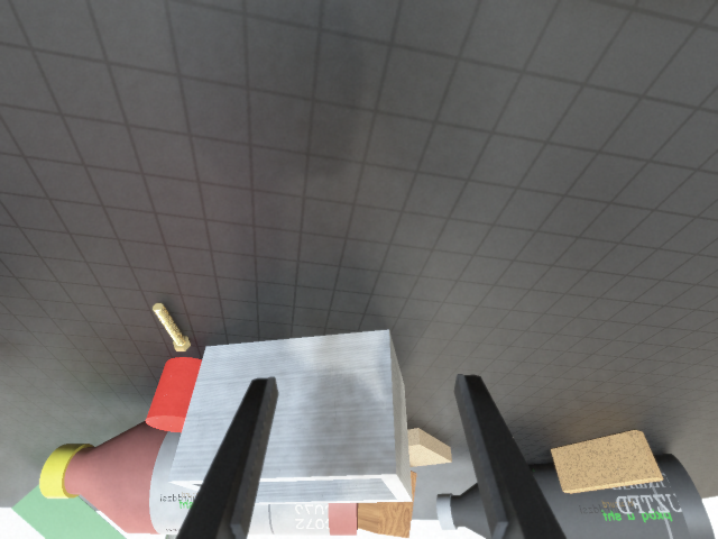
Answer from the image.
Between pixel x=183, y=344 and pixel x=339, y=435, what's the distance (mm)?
79

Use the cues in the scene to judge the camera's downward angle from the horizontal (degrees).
39

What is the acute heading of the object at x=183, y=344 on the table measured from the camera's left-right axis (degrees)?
87

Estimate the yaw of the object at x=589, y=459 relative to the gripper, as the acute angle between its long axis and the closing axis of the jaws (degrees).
54

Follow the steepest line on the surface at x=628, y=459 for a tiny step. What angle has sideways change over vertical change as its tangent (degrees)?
0

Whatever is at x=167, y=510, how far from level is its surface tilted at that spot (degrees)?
44

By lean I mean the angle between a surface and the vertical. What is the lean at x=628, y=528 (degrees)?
34

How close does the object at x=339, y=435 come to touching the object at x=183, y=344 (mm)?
8

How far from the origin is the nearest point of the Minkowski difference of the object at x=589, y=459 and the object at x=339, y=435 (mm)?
185

